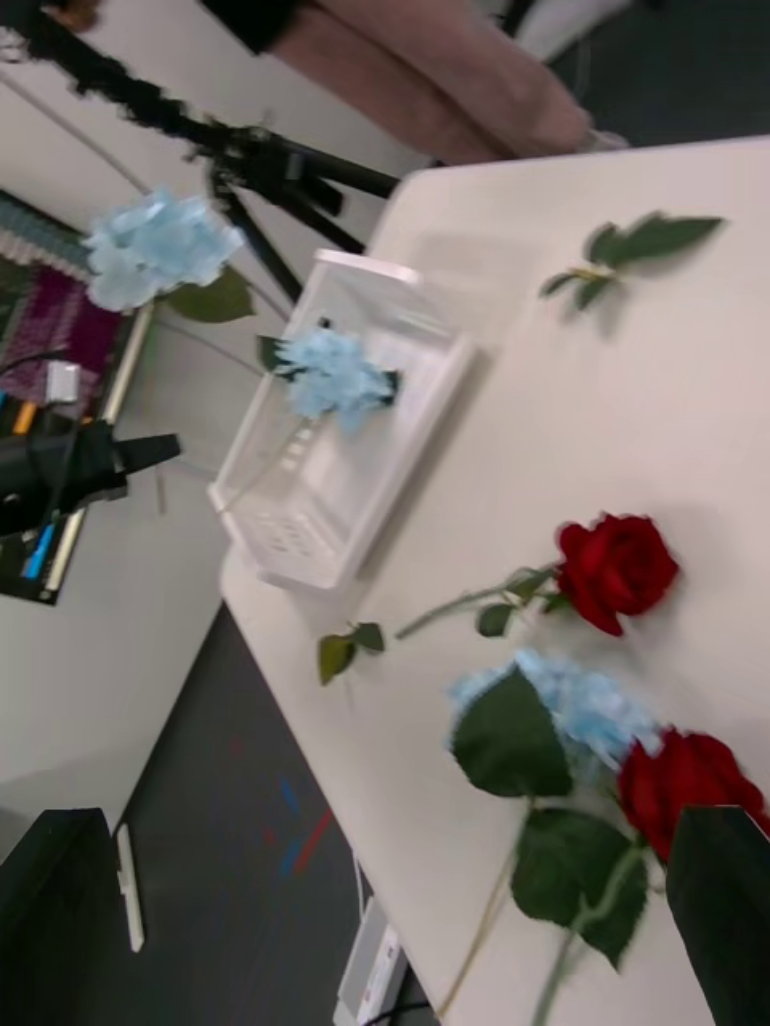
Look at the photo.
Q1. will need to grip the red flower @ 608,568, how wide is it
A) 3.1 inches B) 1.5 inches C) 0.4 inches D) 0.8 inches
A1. A) 3.1 inches

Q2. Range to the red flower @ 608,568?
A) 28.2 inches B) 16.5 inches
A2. B) 16.5 inches

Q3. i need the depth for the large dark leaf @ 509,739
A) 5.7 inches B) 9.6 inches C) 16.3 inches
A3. C) 16.3 inches

